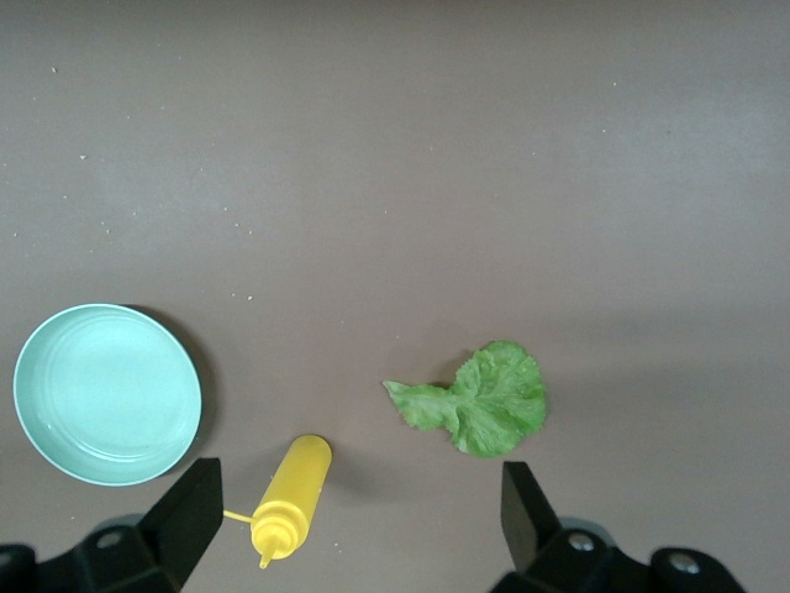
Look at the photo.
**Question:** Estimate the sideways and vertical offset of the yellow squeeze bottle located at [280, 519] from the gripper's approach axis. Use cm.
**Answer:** You'd move 8.1 cm to the left and 14.1 cm down.

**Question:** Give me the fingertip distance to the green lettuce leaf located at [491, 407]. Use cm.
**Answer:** 36.3 cm away.

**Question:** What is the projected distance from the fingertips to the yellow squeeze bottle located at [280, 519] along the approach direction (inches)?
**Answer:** 7.9 in in the pointing direction.

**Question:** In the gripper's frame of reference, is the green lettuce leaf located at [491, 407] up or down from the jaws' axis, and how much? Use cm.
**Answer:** In the gripper's frame, the vertical correction needed to align with the green lettuce leaf located at [491, 407] is 9.4 cm down.

